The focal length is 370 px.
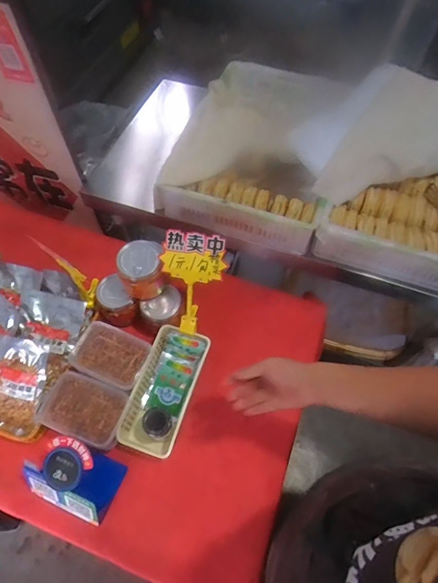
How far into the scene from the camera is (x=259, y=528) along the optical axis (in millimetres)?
751

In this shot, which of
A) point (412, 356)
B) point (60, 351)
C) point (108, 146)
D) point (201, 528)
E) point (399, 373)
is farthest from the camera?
point (108, 146)

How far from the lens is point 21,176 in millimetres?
1170

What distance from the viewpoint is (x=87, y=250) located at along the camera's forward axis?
3.692 feet

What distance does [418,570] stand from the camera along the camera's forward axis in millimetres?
316

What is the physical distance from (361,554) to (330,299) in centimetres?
119.7

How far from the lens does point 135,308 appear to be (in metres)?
0.929

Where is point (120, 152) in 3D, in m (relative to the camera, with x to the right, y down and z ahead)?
(-0.616, -0.869, 2.277)

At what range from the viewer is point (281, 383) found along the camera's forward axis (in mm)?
600

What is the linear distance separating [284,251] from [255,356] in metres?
0.303

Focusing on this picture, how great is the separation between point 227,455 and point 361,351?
648 mm

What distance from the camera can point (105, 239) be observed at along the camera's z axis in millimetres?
1133

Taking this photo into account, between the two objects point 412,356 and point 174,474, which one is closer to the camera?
point 174,474

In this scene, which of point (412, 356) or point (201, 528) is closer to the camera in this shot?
point (201, 528)

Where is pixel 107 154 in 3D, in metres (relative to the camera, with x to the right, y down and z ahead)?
(-0.666, -0.820, 2.180)

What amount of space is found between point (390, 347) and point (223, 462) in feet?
2.335

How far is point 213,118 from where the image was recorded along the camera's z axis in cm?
98.3

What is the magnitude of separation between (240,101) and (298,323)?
70.0 centimetres

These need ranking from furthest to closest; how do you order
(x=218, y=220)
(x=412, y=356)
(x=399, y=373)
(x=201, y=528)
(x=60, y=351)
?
1. (x=412, y=356)
2. (x=218, y=220)
3. (x=60, y=351)
4. (x=201, y=528)
5. (x=399, y=373)

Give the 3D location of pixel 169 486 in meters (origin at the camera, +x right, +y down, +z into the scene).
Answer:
(-0.105, 0.413, 0.774)

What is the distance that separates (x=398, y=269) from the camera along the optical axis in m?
0.888

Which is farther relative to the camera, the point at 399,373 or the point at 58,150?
the point at 58,150

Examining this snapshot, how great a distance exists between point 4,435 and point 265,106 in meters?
1.302
